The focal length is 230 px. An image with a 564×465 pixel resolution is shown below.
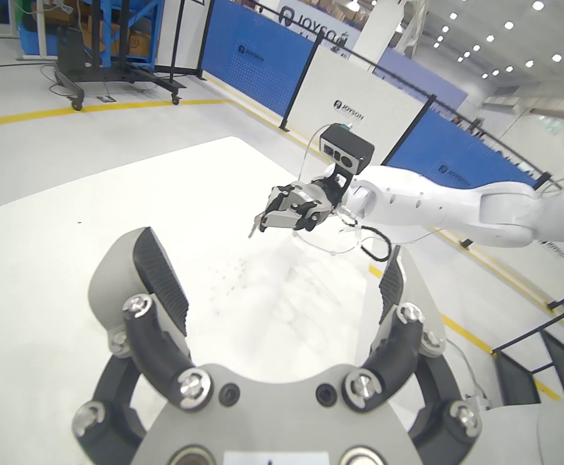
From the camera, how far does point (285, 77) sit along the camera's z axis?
297.5 centimetres

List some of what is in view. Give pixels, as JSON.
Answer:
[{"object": "key", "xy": [254, 228]}]

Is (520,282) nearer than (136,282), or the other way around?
(136,282)

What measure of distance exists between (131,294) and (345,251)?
1.938 feet

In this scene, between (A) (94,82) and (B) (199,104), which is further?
(B) (199,104)

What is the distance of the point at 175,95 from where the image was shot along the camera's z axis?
2.397 meters

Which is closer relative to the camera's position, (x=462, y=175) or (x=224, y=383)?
(x=224, y=383)

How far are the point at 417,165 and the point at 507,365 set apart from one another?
2.224m

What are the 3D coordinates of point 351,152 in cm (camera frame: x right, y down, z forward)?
(8.4, -9.6, 27.8)

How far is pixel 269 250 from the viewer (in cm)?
49.5

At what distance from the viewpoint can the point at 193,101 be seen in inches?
105.00

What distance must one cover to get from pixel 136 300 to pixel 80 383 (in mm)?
266

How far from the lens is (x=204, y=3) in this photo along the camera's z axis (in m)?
2.392

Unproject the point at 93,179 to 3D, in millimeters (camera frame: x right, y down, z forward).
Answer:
(-350, -99, 412)

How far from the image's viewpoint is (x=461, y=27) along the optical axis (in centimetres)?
437.0

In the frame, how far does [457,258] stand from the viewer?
2734 mm

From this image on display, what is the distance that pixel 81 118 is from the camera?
161.7 centimetres

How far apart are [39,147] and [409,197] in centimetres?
195.5
